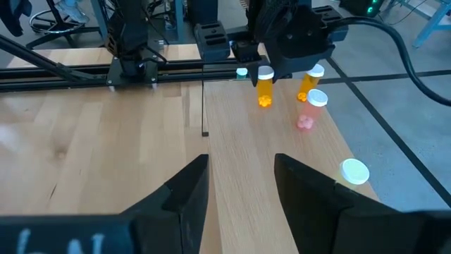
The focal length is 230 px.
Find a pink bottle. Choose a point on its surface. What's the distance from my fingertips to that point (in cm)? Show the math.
Where the fingertips would meet: pixel (246, 163), depth ~ 10.9 cm
Pink bottle: pixel (317, 97), depth ~ 29.0 cm
Forward = object depth - fingertip depth = 29.0 - 10.9 = 18.1 cm
Right of the fingertips ~ 11.0 cm
Down from the fingertips ~ -5.4 cm
Distance = sqrt(forward**2 + right**2 + down**2) = sqrt(18.1**2 + 11.0**2 + (-5.4)**2) = 21.9 cm
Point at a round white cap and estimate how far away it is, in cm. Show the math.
Location: (354, 170)
Opposite edges: (340, 171), (368, 171)
Size in the image = 368 - 340 = 28 px
Physical size ~ 2.7 cm
Depth = focal length * physical size / size in the image = 230 * 2.7 / 28 = 22.2 cm
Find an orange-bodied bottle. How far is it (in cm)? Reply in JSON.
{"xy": [262, 94], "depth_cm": 35.4}
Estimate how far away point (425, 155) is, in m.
1.508
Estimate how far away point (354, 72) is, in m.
2.144
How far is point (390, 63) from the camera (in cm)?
228.5
